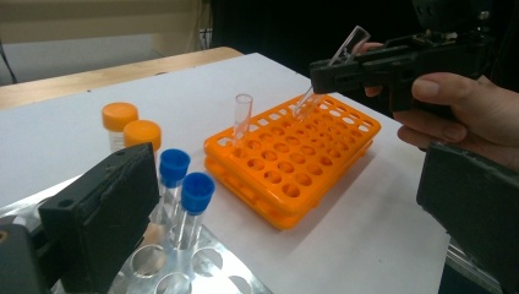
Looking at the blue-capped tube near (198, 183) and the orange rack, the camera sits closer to the blue-capped tube.
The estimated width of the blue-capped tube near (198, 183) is 0.5 inches.
